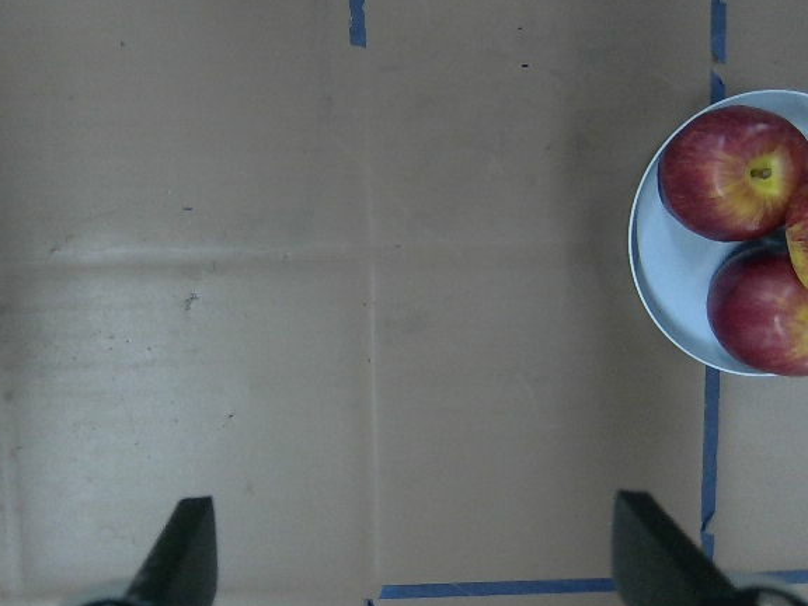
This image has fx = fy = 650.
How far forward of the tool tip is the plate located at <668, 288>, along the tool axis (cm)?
Something like 26.7 cm.

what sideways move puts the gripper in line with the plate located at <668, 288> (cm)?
18.4 cm to the right, approximately.

